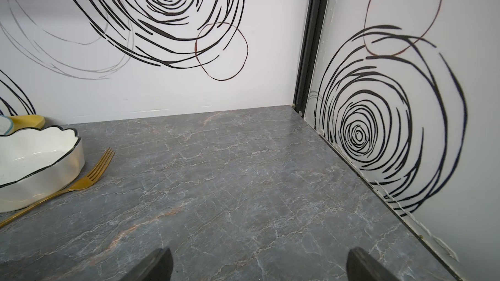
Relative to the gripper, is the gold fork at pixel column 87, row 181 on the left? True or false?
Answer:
true
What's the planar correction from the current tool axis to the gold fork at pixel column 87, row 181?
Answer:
Move the gripper 25.2 cm left and 6.8 cm down.
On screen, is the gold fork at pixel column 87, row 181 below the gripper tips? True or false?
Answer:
False.
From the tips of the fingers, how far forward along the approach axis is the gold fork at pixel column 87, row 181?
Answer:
15.7 cm along the approach axis.
